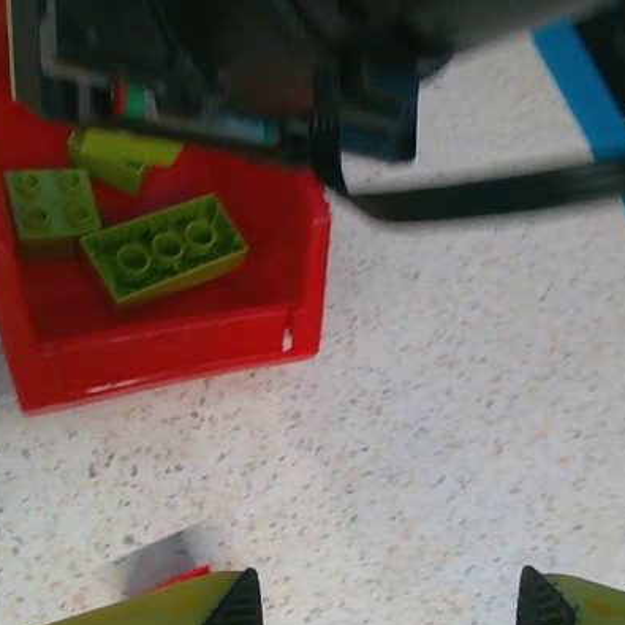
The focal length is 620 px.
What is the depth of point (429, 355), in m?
0.338
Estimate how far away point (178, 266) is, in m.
0.270
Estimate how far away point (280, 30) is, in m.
0.113
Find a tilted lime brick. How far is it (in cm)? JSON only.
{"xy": [122, 154], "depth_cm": 26.8}
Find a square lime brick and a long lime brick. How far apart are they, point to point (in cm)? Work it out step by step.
Square lime brick: pixel (51, 203), depth ≈ 25.5 cm
Long lime brick: pixel (165, 249), depth ≈ 27.1 cm
Difference in the image plane ≈ 4.5 cm
Depth difference = 27.1 - 25.5 = 1.6 cm
Distance = sqrt(difference in the image plane^2 + depth difference^2) = sqrt(4.5^2 + 1.6^2) = 4.8 cm
